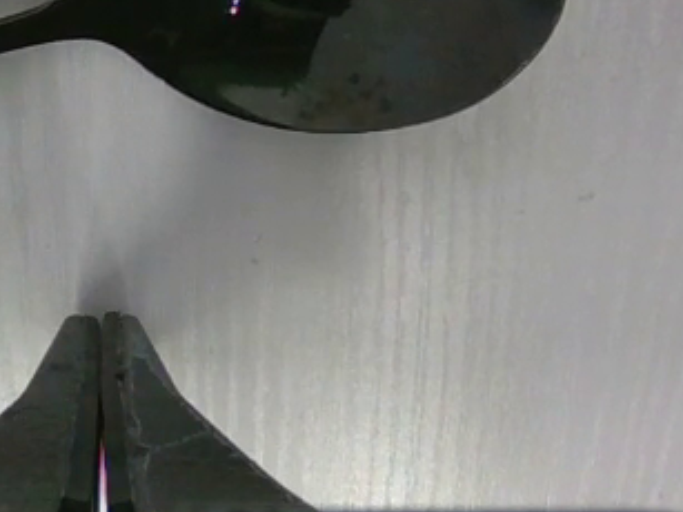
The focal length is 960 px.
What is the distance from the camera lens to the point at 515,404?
0.16 m

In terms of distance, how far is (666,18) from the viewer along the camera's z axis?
13.0cm

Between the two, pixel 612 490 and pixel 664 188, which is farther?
pixel 612 490

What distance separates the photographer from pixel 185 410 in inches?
4.01

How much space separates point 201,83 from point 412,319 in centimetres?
5.0

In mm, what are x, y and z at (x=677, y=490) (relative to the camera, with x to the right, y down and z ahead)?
(51, 37, 170)

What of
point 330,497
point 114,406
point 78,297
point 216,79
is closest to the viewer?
point 114,406

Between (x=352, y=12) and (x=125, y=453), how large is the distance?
0.06 m

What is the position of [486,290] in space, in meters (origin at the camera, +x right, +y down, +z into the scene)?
(0.020, 0.005, 0.149)

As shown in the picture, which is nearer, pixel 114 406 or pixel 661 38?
pixel 114 406

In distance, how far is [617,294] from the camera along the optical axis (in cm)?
15.0

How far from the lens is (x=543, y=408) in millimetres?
160

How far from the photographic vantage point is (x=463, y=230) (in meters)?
0.14

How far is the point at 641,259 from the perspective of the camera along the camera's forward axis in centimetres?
14.7

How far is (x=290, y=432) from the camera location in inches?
6.33

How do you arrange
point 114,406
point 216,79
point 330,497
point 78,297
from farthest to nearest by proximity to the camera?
point 330,497 > point 78,297 > point 216,79 > point 114,406

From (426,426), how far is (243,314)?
0.116 feet

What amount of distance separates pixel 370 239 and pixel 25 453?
6.9cm

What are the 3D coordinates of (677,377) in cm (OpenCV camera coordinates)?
(4.8, 1.8, 15.8)

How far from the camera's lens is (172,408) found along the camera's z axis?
101 mm

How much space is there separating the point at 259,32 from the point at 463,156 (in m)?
0.03

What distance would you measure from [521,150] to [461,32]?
2.1cm
